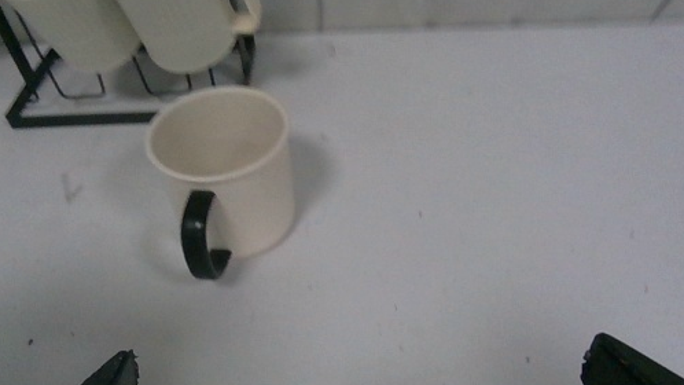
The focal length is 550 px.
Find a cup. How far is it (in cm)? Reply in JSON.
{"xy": [216, 145], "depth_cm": 40.5}
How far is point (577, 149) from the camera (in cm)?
45.7
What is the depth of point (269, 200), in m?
0.356
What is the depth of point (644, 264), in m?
0.374
